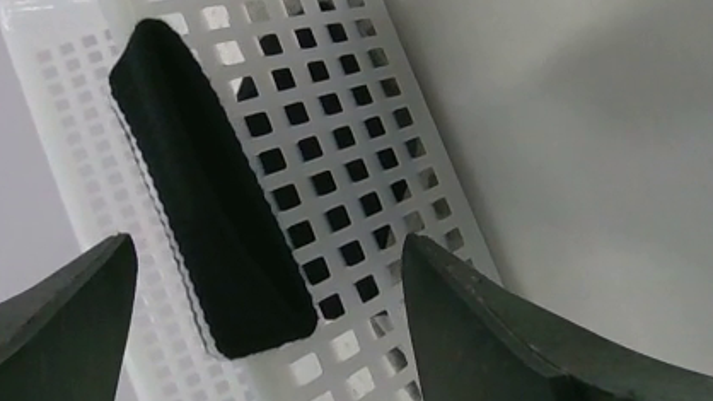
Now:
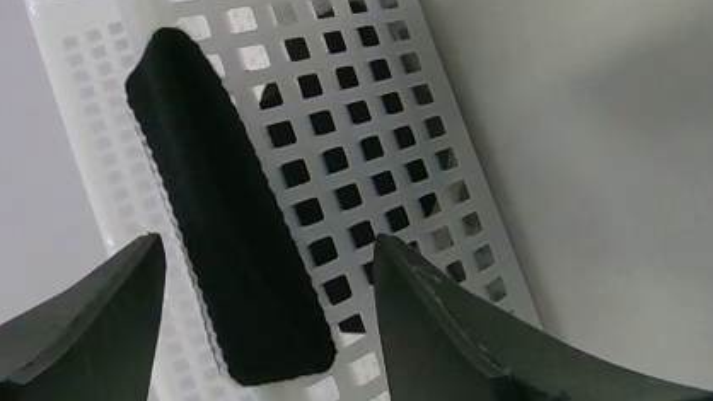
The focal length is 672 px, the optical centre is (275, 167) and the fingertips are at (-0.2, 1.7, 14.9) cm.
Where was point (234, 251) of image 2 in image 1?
[220, 222]
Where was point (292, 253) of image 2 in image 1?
[277, 231]
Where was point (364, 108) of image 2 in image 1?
[335, 100]
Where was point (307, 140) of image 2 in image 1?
[283, 130]
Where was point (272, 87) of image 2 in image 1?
[247, 81]
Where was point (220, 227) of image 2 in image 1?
[206, 201]
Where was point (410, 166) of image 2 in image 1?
[381, 154]
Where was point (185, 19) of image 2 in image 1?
[164, 15]
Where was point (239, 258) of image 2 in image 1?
[225, 229]
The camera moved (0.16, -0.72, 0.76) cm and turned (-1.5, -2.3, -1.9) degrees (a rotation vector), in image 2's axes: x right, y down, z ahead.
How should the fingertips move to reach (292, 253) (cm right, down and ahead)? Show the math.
In image 1: (277, 231)
Lens distortion: small
With the camera's turn undone = (277, 231) rotated by (1.5, 2.3, 1.9) degrees = (302, 214)
Shift in y = 214 - 253 = -39 px
Pixels from centre = 214 - 167 = 47 px
Depth = (focal length * move down - pixels from centre * move ahead) / shift = (672 * (-0.72) - 47 * 0.76) / (-39) = (-483.84 - 35.72) / (-39) = -519.56 / (-39) = 13.3 cm
Right of the camera = (x - centre x) * depth / focal length = (292 - 275) * 13.3 / 672 = 0.3 cm
Down from the camera = (y - centre y) * depth / focal length = (253 - 167) * 13.3 / 672 = 1.7 cm
From the fingertips = (right, down, depth) - fingertips = (0.3, 1.7, 13.3) - (-0.2, 1.7, 14.9) = (0.5, 0.0, -1.6) cm
Would closing now pinch that exact spot? maybe
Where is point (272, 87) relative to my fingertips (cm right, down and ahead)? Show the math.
In image 1: (247, 81)
Lens distortion: small
With the camera's turn undone = (247, 81) rotated by (1.5, 2.3, 1.9) degrees = (277, 63)
Shift in y = 63 - 87 = -24 px
Pixels from centre = 63 - 167 = -104 px
Depth = (focal length * move down - pixels from centre * move ahead) / shift = (672 * (-0.72) - (-104) * 0.76) / (-24) = (-483.84 - (-79.04)) / (-24) = -404.8 / (-24) = 16.9 cm
Right of the camera = (x - centre x) * depth / focal length = (272 - 275) * 16.9 / 672 = -0.1 cm
Down from the camera = (y - centre y) * depth / focal length = (87 - 167) * 16.9 / 672 = -2.0 cm
From the fingertips = (right, down, depth) - fingertips = (-0.1, -2.0, 16.9) - (-0.2, 1.7, 14.9) = (0.1, -3.7, 2.0) cm
Would closing now pinch that exact spot? no
